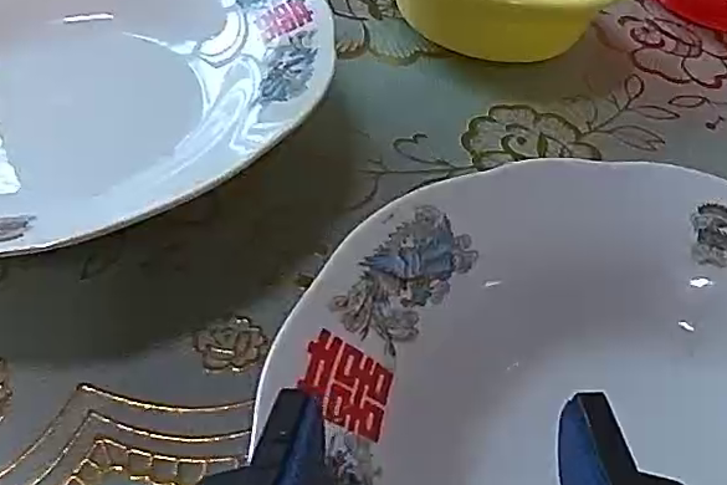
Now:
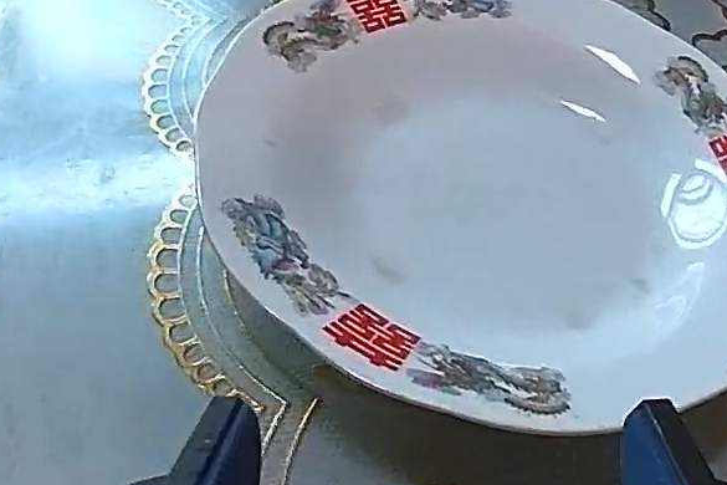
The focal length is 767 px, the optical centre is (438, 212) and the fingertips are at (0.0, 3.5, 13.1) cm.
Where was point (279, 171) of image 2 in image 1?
out of view
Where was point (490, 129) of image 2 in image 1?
[59, 55]
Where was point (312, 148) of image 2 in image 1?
out of view
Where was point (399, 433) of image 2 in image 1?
out of view
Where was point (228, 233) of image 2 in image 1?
out of view
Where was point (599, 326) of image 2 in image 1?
[119, 187]
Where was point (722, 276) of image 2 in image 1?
[236, 121]
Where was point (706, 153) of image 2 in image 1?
[251, 29]
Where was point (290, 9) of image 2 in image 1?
out of view
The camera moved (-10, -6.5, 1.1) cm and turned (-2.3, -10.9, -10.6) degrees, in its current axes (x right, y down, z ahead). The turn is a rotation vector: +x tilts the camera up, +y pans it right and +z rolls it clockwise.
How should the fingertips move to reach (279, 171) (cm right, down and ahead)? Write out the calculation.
Same point in image 1: out of view, so can't triangulate
Estimated depth ≈ 22.9 cm
Right of the camera = (x − centre x) × depth / focal length = (279 − 438) × 22.9 / 767 = -4.7 cm
Down from the camera = (y − centre y) × depth / focal length = (171 − 212) × 22.9 / 767 = -1.2 cm
Offset = (right, down, depth) − fingertips = (-4.7, -1.2, 22.9) − (0.0, 3.5, 13.1) = (-4.7, -4.7, 9.8) cm
Is that point where the fingertips would close? no
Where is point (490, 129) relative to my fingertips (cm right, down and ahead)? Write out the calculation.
Same point in image 1: (59, 55)
Lens distortion: too large to triangulate
Estimated depth ≈ 28.3 cm
Right of the camera = (x − centre x) × depth / focal length = (490 − 438) × 28.3 / 767 = 1.9 cm
Down from the camera = (y − centre y) × depth / focal length = (129 − 212) × 28.3 / 767 = -3.1 cm
Offset = (right, down, depth) − fingertips = (1.9, -3.1, 28.3) − (0.0, 3.5, 13.1) = (1.9, -6.6, 15.2) cm
Is that point where the fingertips would close? no
